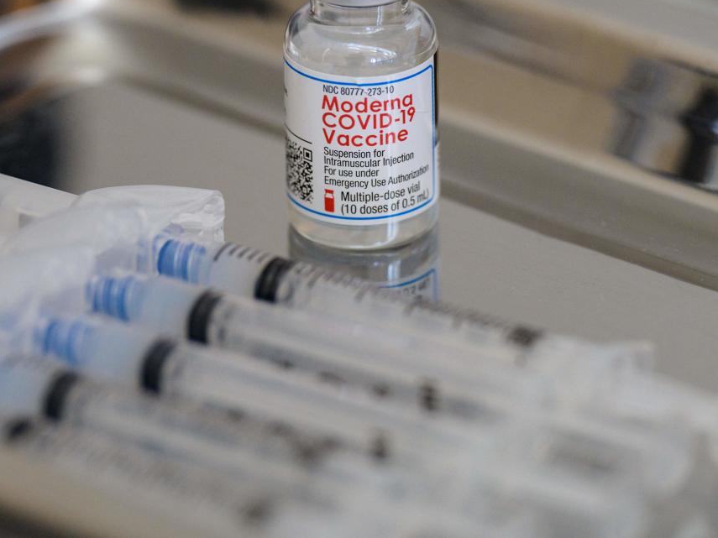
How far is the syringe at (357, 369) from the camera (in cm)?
47.1
